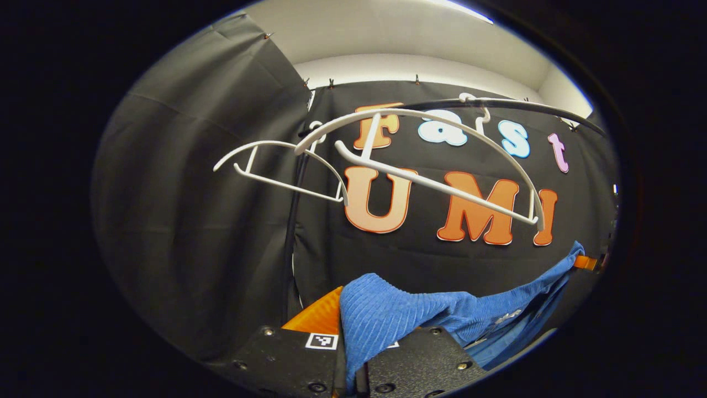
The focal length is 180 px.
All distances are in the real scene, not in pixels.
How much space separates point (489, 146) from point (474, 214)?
37.3 centimetres

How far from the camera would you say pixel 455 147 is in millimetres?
649

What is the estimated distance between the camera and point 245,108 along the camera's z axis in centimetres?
49.4

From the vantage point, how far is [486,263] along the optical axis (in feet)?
1.704

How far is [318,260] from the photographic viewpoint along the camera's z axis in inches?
31.55

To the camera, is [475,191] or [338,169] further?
[338,169]

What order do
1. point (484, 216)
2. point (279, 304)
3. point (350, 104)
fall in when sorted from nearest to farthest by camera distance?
point (484, 216) < point (279, 304) < point (350, 104)

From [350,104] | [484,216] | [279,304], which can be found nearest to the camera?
[484,216]

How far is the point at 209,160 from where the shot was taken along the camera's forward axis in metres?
0.400

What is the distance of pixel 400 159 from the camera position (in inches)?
28.58

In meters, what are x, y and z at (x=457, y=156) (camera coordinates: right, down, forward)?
(0.450, -0.220, 0.640)

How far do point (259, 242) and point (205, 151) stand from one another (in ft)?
1.493

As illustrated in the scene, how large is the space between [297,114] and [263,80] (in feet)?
1.103

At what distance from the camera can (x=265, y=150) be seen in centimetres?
66.4

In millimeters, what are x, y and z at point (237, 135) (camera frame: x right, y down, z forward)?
(-415, -268, 494)

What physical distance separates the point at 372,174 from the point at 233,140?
0.587 metres

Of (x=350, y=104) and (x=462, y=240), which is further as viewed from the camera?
(x=350, y=104)

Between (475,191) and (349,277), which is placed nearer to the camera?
(475,191)

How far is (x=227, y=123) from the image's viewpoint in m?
0.437

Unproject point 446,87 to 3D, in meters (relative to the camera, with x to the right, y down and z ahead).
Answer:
(0.546, -0.756, 0.710)

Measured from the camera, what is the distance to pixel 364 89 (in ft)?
2.820

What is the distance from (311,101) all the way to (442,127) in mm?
820

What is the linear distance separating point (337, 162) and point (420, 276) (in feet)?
2.233
